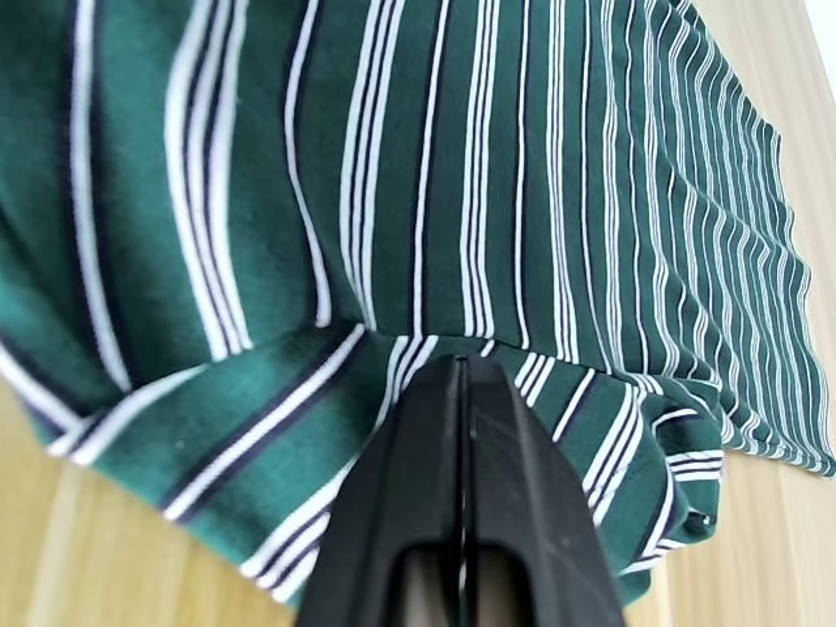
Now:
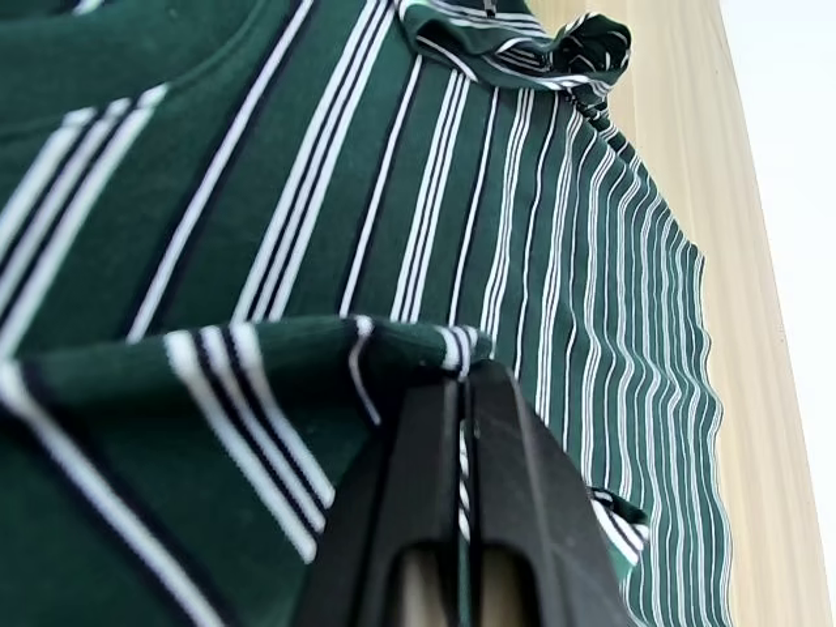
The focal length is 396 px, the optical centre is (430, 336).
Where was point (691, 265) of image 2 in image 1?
[768, 144]
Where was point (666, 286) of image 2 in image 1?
[746, 159]
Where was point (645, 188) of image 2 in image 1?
[718, 62]
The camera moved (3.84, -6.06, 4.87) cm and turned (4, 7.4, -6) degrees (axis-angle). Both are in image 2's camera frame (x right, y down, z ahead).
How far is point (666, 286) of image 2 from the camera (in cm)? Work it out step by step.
Same point in image 1: (746, 159)
Lens distortion: small
Corrected for the turn = (746, 159) rotated by (-4, -7.4, 6) degrees = (677, 232)
Shift in y = 232 - 286 = -54 px
Pixels from centre = 232 - 336 = -104 px
Depth = (focal length * move down - pixels from centre * move ahead) / shift = (396 * (-6.06) - (-104) * 4.87) / (-54) = (-2399.76 - (-506.48)) / (-54) = -1893.28 / (-54) = 35.1 cm
